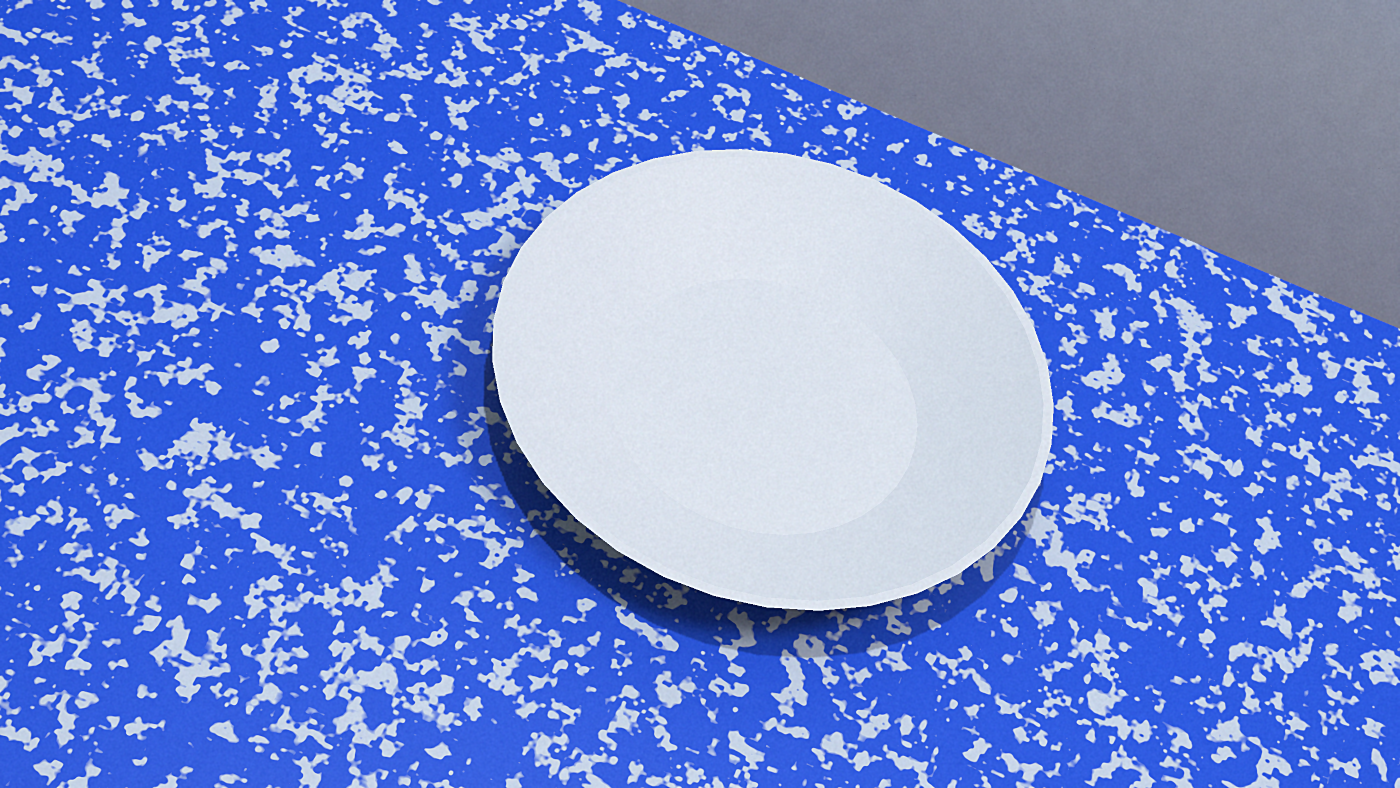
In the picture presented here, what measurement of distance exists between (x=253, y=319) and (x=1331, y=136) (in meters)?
0.425

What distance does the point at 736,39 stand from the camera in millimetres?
937

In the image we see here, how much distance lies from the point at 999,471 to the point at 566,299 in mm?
133

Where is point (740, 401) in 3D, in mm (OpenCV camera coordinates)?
(12, 2, 659)

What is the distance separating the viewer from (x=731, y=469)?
644 millimetres

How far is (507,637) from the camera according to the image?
1.983ft

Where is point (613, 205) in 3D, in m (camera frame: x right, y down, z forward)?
(-0.026, -0.056, 0.674)

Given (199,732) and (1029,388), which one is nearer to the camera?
(199,732)

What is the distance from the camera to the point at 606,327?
0.663 m

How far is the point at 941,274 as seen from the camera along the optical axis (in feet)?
2.245

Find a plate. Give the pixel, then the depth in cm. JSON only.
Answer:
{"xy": [772, 379], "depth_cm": 66.6}

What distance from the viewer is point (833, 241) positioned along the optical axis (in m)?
0.691

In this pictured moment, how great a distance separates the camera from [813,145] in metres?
0.730

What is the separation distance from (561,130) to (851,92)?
0.808 ft

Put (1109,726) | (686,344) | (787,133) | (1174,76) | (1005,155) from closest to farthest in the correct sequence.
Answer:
(1109,726) < (686,344) < (787,133) < (1174,76) < (1005,155)

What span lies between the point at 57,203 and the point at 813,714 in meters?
0.264

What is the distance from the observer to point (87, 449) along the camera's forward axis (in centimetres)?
61.6

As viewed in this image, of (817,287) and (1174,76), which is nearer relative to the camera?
(817,287)
